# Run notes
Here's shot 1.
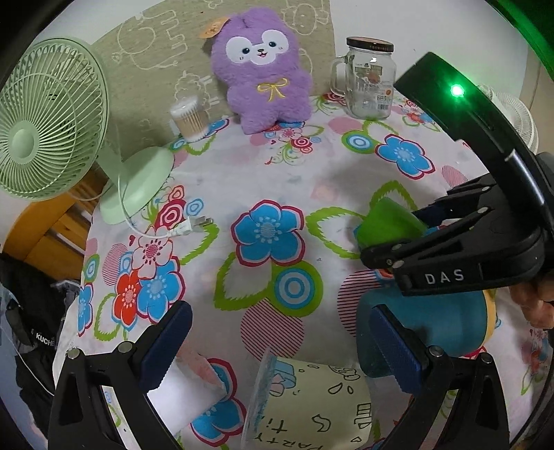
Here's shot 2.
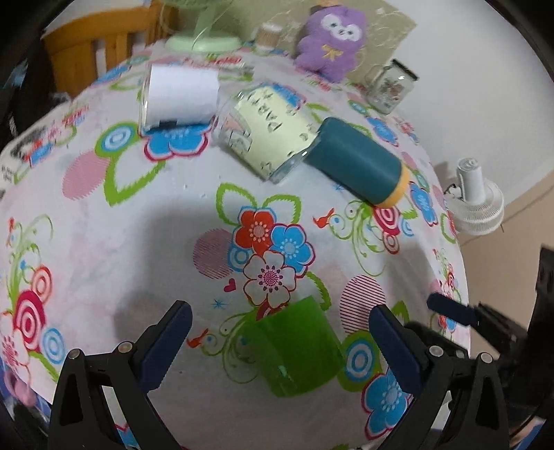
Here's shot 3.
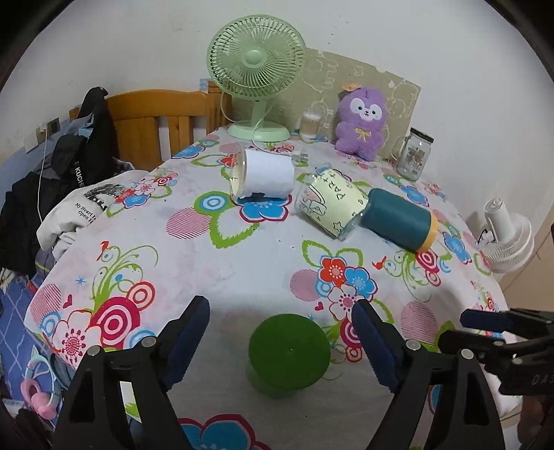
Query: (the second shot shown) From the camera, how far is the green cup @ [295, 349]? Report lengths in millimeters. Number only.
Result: 96
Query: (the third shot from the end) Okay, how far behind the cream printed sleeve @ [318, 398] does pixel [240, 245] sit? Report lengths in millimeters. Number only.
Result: 124
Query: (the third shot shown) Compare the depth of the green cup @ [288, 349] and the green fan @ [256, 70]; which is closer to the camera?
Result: green cup
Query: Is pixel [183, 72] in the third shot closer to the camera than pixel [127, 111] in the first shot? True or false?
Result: False.
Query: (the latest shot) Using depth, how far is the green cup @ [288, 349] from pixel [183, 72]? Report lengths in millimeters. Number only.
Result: 815
